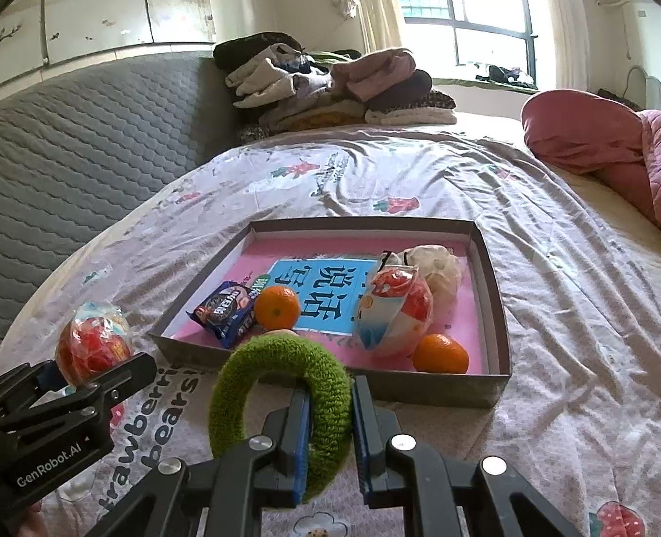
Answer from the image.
Input: Range to the grey tray at (496, 309)? Use a full sentence.
Output: From the viewpoint of this photo, the grey tray at (496, 309) is 21.3 cm away.
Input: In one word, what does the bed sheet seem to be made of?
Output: Fabric
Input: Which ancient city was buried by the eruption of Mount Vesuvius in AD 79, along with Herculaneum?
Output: Pompeii was buried by that eruption.
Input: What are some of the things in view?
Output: Shallow box, two orange fruits, wrapped items, green fuzzy ring, folded clothes, pink bedding, grippers
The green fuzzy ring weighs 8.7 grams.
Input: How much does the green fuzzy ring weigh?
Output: The green fuzzy ring weighs 8.7 grams.
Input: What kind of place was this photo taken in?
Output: It shows a bed in a room with a window and curtains.
Input: Depth reading at point (217, 433)? Tell me briefly.
Output: Along the camera's viewing axis, point (217, 433) is 10.6 cm out.
